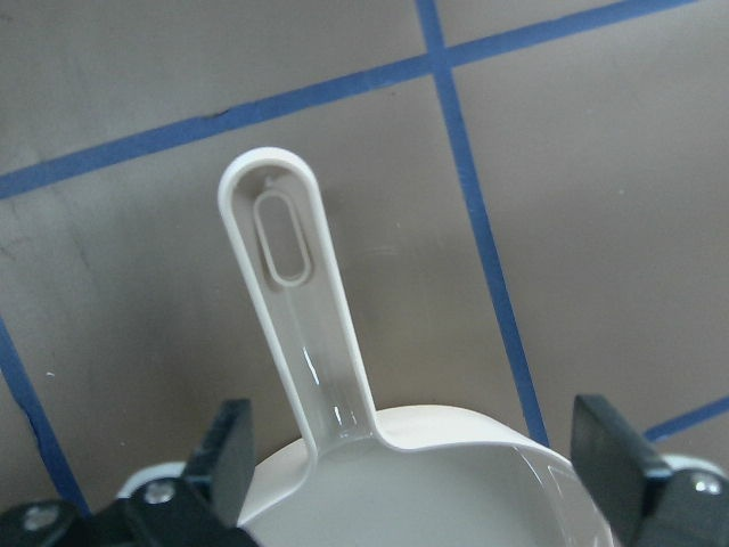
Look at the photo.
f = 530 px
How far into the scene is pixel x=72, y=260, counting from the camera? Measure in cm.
24.7 cm or so.
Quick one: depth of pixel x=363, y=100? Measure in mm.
It's roughly 260 mm from the lens.
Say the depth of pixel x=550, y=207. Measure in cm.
I'd estimate 28.2 cm.
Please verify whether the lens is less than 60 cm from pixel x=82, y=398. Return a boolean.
true
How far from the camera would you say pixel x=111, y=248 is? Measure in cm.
Roughly 24.9 cm from the viewpoint.
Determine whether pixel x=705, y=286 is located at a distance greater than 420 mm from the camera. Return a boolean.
false
